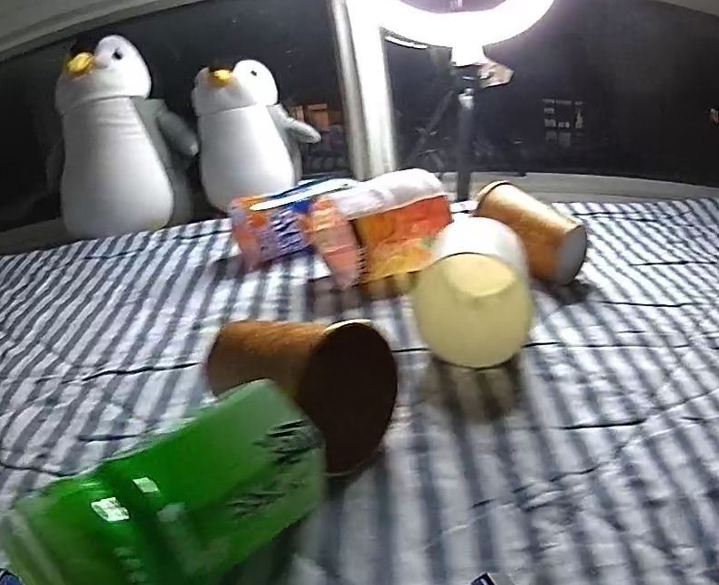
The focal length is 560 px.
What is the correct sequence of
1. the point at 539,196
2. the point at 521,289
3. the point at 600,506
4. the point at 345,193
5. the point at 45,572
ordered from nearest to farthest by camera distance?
the point at 45,572, the point at 600,506, the point at 521,289, the point at 345,193, the point at 539,196

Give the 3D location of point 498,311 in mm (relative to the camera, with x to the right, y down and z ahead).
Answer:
(84, 9, 332)

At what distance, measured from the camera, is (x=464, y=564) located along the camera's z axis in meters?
0.208

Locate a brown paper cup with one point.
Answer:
(313, 378)

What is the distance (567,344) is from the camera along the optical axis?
1.211 ft

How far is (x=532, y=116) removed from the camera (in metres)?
0.800

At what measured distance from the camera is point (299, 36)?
0.741 m

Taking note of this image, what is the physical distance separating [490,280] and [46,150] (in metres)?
0.776

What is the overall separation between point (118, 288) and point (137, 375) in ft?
0.622

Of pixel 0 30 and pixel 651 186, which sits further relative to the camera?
pixel 651 186

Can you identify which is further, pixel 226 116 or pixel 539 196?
pixel 539 196

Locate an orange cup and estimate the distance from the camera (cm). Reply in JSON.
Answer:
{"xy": [535, 233], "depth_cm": 44.6}

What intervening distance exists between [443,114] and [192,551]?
0.658 meters

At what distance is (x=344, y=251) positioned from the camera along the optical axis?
1.494ft

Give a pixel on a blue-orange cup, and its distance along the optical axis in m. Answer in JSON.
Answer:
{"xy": [272, 225], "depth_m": 0.519}

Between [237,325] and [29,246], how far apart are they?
0.696m

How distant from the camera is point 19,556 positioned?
5.89 inches

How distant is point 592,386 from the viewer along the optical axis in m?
0.323

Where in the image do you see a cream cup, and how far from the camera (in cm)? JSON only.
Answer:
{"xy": [476, 306], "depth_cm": 33.4}

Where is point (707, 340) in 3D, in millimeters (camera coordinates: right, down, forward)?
(272, 20, 371)

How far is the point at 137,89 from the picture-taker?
65.8cm
